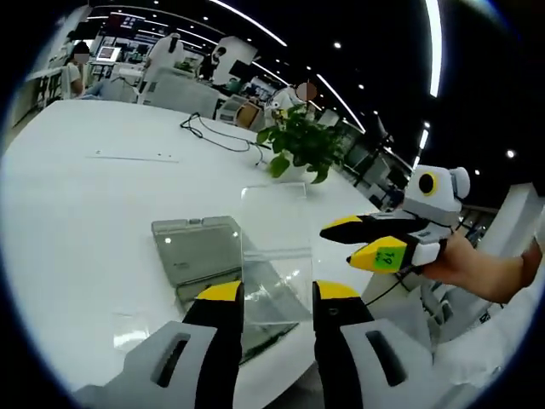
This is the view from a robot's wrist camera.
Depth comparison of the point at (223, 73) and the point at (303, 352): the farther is the point at (223, 73).
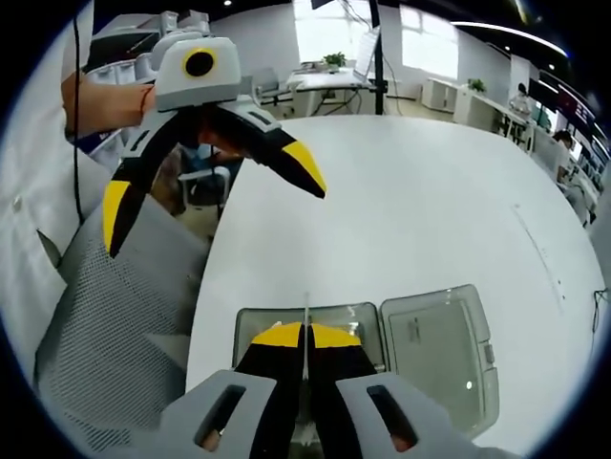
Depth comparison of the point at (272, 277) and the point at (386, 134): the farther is the point at (386, 134).
